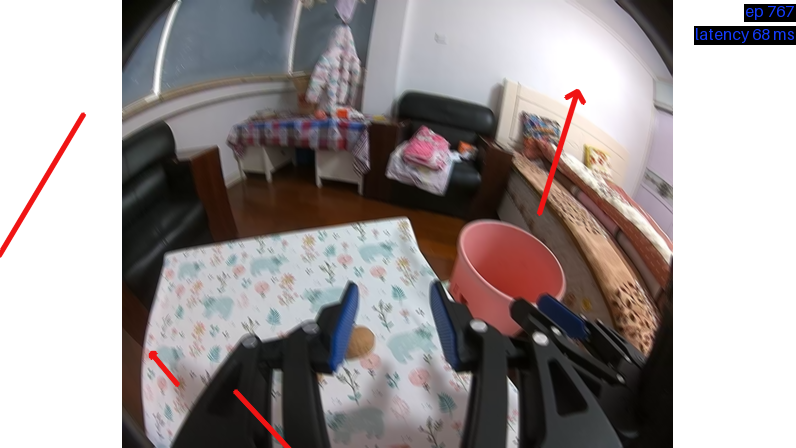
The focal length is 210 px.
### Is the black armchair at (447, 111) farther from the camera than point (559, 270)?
yes

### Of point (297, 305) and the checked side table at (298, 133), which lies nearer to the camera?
point (297, 305)

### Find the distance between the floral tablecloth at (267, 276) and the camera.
0.28 m

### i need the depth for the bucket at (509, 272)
0.45 m

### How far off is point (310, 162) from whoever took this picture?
1.92 m

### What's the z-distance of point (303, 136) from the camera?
1.28 m

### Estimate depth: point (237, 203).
1.30 m

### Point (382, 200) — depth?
1.47 m

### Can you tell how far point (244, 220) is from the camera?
1.15 m

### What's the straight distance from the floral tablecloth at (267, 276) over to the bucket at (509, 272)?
0.50 m

